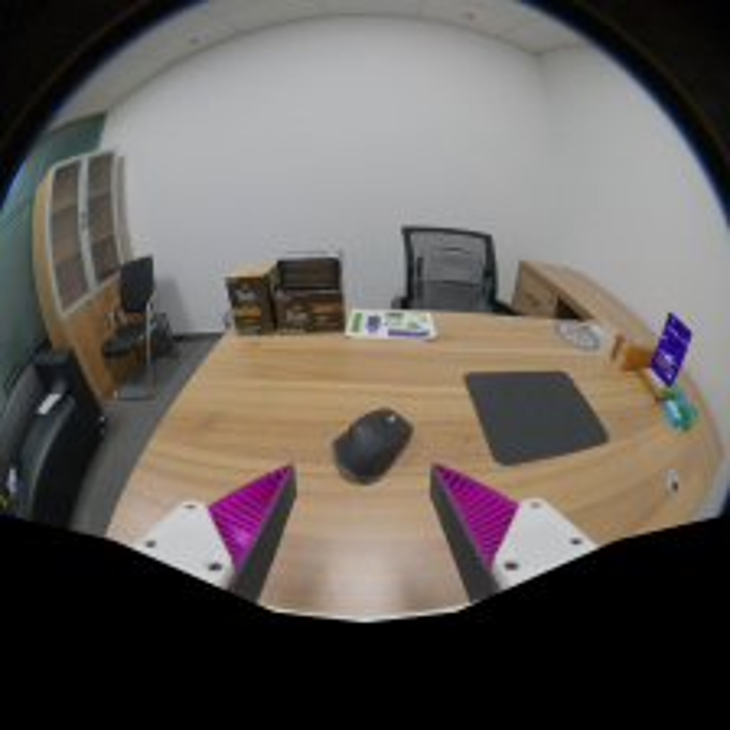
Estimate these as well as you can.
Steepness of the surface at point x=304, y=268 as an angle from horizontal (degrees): 86
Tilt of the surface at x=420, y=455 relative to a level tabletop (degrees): 0
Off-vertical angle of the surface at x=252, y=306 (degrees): 2
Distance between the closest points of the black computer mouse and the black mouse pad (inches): 4
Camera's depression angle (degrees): 36
